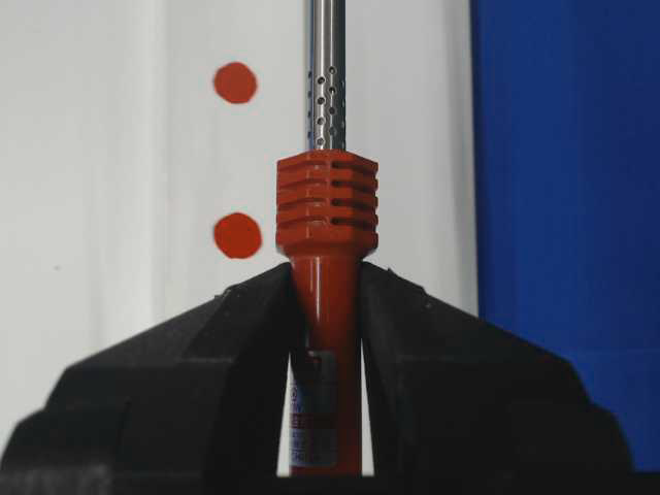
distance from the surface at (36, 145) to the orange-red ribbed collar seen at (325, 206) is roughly 17 cm
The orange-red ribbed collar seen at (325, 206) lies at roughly 15 cm from the camera.
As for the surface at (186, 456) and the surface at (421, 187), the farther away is the surface at (421, 187).
